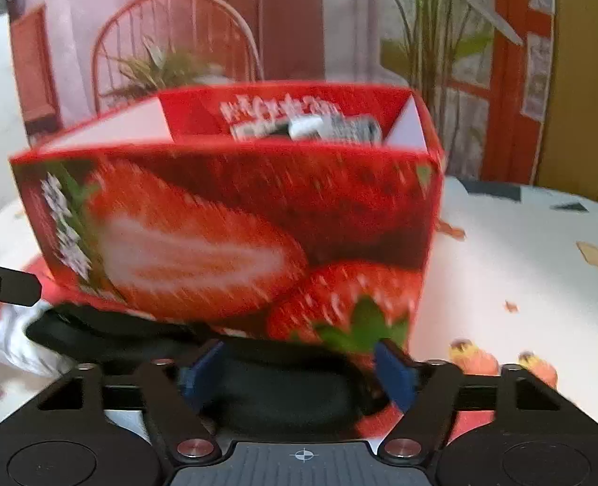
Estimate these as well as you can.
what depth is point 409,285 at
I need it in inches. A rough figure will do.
7
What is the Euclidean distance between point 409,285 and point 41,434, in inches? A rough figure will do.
7
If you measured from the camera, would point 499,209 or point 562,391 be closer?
point 562,391
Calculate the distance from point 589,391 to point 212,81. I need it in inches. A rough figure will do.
28
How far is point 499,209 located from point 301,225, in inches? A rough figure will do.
13
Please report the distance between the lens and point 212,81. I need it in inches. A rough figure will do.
24
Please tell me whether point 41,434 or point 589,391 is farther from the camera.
point 589,391
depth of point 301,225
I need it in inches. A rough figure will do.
7
